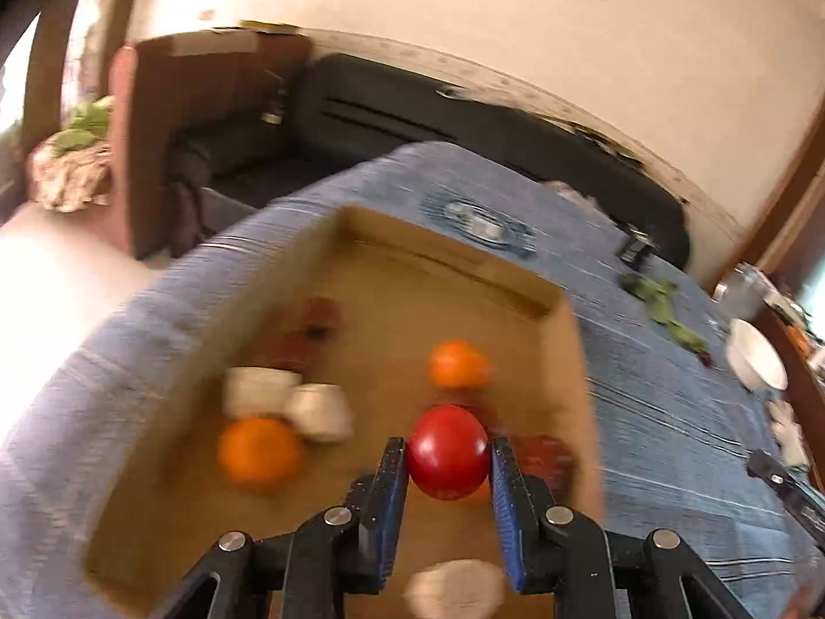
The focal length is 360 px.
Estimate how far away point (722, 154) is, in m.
1.077
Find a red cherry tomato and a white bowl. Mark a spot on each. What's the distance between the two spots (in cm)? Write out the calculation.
Red cherry tomato: at (449, 446), depth ≈ 11.1 cm
White bowl: at (751, 373), depth ≈ 41.3 cm
Offset across the image ≈ 48.0 cm
Depth offset = 41.3 - 11.1 = 30.2 cm
Total distance = sqrt(offset across the image^2 + depth offset^2) = sqrt(48.0^2 + 30.2^2) = 56.7 cm
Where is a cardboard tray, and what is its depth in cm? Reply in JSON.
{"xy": [410, 289], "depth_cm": 27.5}
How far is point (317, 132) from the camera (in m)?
1.198
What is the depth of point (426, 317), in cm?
25.8
